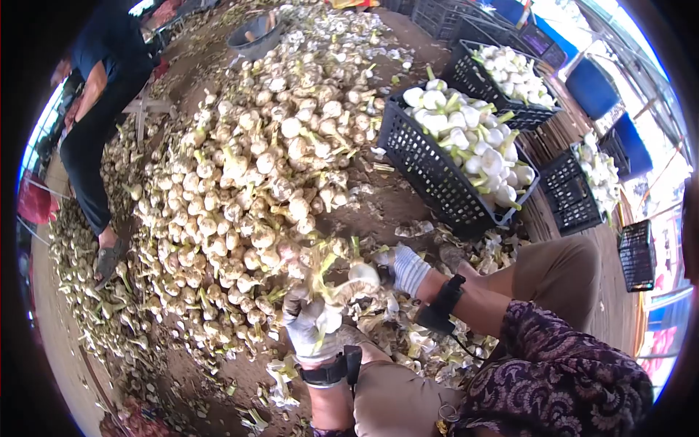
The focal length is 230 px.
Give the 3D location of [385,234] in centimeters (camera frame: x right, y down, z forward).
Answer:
(7.9, 1.8, 66.7)

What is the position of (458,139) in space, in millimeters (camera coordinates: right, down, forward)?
(235, -209, 462)

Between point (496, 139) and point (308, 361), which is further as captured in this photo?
point (496, 139)

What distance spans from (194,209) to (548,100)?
1326mm

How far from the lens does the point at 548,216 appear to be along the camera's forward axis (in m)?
0.656

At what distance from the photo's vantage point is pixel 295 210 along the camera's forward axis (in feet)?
1.919

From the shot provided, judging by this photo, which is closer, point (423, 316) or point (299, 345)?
point (299, 345)

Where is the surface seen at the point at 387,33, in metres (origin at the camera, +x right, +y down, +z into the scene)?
(0.181, -1.223, 0.995)

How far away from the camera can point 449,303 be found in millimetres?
334

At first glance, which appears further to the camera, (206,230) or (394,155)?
(394,155)

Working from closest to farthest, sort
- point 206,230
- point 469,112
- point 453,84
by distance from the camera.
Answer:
point 469,112
point 206,230
point 453,84

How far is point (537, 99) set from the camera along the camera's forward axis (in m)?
0.515

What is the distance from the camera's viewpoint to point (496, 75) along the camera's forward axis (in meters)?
0.490

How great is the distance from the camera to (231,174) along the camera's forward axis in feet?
1.676

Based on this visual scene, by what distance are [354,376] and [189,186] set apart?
2.055ft

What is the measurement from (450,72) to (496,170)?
1.663ft

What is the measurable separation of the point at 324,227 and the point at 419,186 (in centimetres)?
32.4

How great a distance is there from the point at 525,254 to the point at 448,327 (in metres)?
0.233

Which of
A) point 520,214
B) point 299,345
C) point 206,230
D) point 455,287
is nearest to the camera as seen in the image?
point 299,345

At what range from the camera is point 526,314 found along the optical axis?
250 millimetres

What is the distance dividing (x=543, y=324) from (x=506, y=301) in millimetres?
82

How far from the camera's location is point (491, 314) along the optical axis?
290 millimetres

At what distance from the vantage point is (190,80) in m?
0.805
